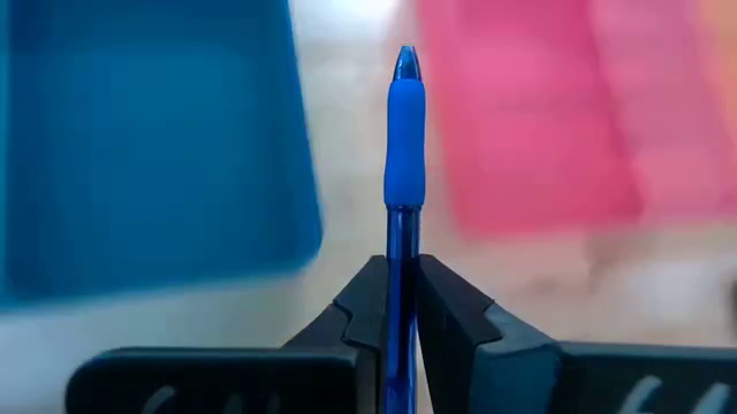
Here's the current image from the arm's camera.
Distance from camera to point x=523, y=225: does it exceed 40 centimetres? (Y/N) N
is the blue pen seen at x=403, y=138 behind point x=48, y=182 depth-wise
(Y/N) N
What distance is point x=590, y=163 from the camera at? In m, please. roughly 0.298 metres
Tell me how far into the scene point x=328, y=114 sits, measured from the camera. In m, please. roughly 0.267 metres
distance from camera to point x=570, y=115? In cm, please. roughly 30.4 centimetres
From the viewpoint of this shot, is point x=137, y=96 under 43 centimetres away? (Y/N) Y
